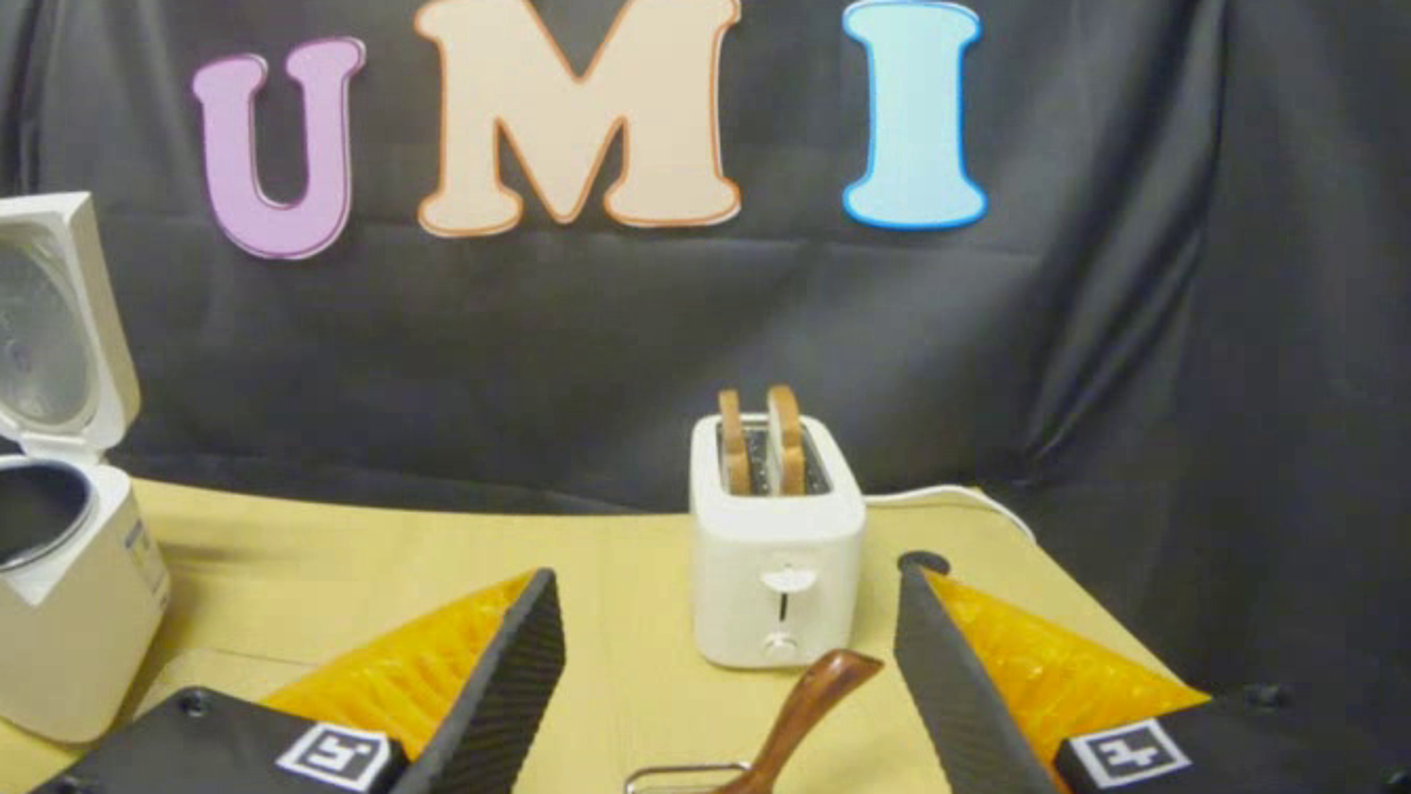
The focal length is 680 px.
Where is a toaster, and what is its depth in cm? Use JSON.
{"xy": [778, 544], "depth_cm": 43.6}
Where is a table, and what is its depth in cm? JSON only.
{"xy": [361, 571], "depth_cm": 54.4}
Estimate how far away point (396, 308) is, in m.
0.746
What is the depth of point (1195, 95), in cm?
72.2
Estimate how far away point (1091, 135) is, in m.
0.736
